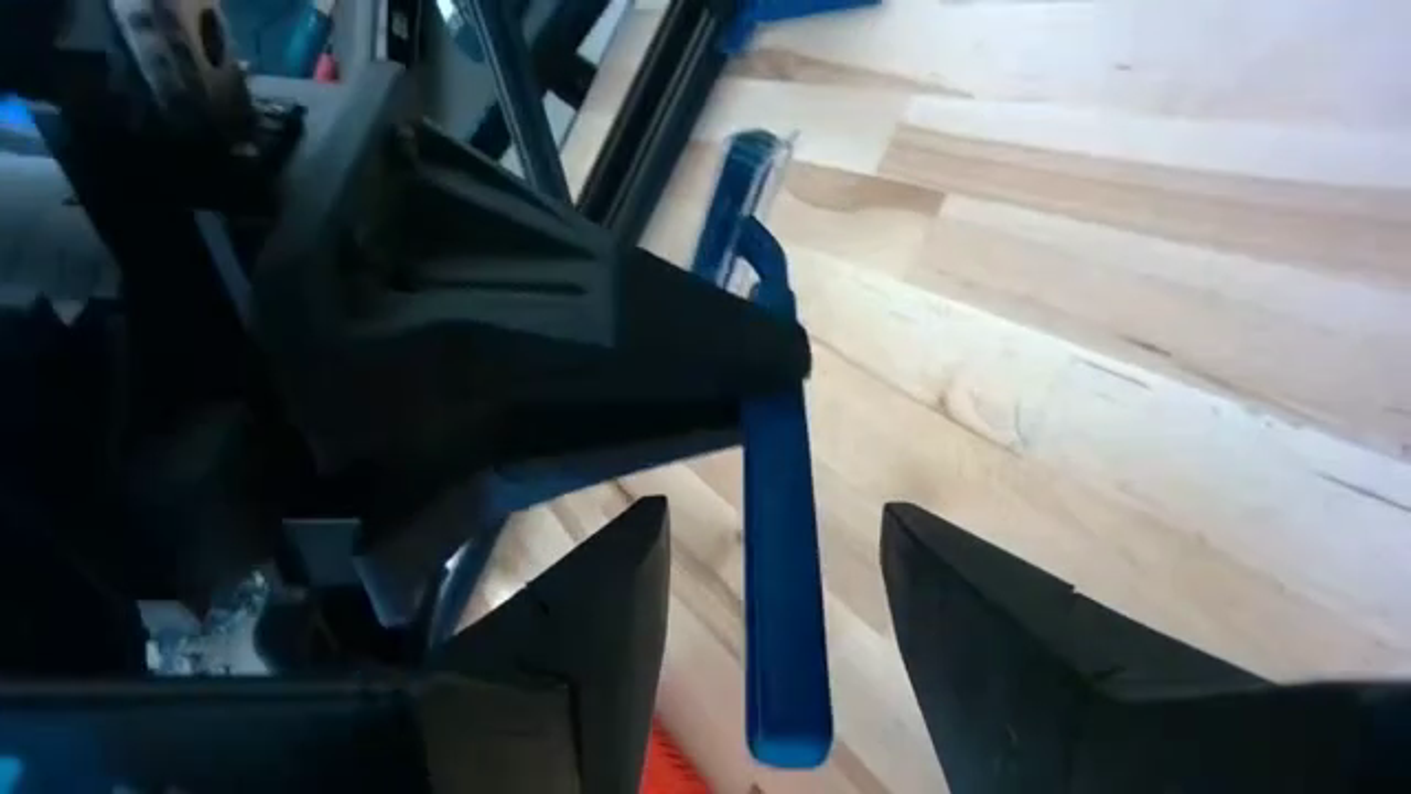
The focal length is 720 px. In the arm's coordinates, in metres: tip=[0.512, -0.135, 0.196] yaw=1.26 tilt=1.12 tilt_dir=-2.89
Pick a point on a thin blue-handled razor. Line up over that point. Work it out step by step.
Thin blue-handled razor: at (777, 552)
Spot straight below the gripper: (777, 528)
Offset right in the image ≈ 0.004 m
Offset up in the image ≈ -0.006 m
Image right, in the arm's axes = (cos(yaw), sin(yaw)) = (cos(1.26), sin(1.26)) = (0.306, 0.952)
Image up, in the arm's axes = (-sin(yaw), cos(yaw)) = (-0.952, 0.306)
Move = offset right · image right + offset up · image up = 0.004 · (0.306, 0.952) + (-0.006) · (-0.952, 0.306) = (0.007, 0.002) m
New position = tip + move = (0.512, -0.135) + (0.007, 0.002) = (0.519, -0.133) m
Distance to move = √(0.007² + 0.002²) = 0.007 m
Lined up already (within 0.02 m)? 0.007 < 0.02, so yes
